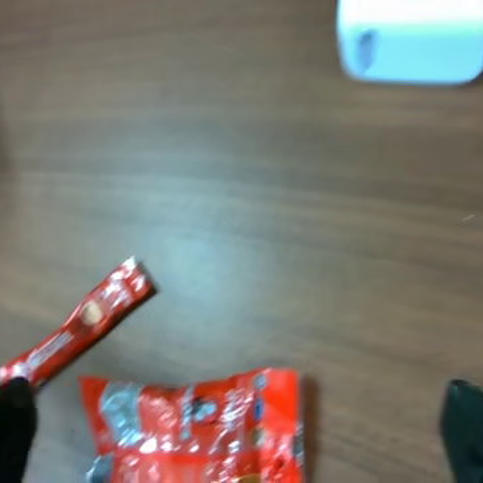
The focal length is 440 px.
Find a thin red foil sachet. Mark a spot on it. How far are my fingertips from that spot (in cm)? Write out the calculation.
Where the fingertips would meet: pixel (237, 400), depth ≈ 9.5 cm
Thin red foil sachet: pixel (125, 289), depth ≈ 34.2 cm
Ahead = object depth − fingertip depth = 34.2 − 9.5 = 24.7 cm
Right of the fingertips ≈ -8.9 cm
Down from the fingertips ≈ 0.3 cm
Straight-line distance = √(ahead² + right² + down²) = √(24.7² + (-8.9)² + 0.3²) = 26.3 cm
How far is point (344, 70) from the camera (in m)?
0.322
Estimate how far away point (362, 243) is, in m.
0.289
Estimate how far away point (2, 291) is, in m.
0.406
